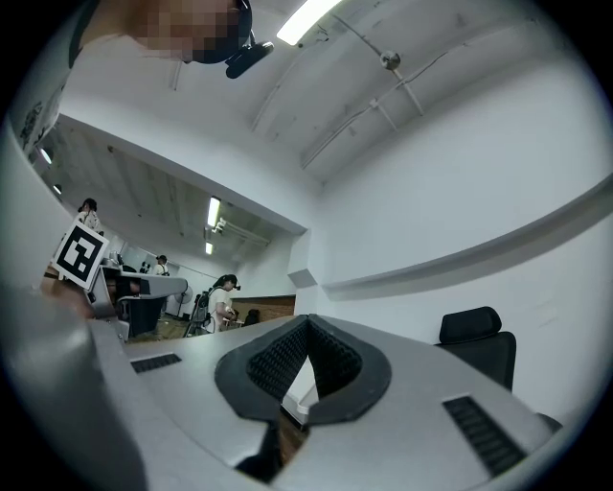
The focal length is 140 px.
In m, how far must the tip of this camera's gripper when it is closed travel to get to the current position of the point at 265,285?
2.919

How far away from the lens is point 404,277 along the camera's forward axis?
0.958 meters

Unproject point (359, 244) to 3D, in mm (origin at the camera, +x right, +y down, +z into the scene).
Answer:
(463, -11, 1247)

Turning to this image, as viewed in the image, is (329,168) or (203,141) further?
(329,168)

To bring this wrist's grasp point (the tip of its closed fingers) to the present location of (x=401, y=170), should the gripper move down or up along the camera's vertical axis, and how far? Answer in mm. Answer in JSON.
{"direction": "up", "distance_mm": 746}

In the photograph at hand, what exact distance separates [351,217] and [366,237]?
0.349 m

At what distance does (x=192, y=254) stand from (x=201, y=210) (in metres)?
2.833

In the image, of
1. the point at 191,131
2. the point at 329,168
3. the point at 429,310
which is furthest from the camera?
the point at 329,168

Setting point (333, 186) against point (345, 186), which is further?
point (333, 186)

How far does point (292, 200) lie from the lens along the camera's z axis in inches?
68.57

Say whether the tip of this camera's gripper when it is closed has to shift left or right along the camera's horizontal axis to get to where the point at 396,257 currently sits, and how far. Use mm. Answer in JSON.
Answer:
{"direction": "right", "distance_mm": 629}

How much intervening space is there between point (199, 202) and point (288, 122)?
3.434m

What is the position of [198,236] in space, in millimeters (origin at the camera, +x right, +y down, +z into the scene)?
(-4666, -381, 5347)

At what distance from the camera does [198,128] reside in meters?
1.176

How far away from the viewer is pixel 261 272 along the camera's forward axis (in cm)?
326.5

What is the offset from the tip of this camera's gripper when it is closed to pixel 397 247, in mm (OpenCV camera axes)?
(652, -34, 831)

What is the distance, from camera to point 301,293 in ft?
5.367

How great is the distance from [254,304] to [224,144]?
3.356 m

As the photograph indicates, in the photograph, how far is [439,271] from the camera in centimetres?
76.4

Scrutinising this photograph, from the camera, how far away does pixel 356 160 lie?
1764mm

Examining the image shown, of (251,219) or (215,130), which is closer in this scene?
(215,130)

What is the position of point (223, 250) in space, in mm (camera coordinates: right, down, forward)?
(-3309, 216, 5233)

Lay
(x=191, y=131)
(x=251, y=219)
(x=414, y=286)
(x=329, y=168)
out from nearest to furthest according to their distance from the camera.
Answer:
(x=414, y=286) → (x=191, y=131) → (x=329, y=168) → (x=251, y=219)

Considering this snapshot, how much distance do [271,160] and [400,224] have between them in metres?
1.704

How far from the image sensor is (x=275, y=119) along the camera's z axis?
1613 millimetres

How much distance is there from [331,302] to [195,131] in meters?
2.456

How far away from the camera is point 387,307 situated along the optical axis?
980 mm
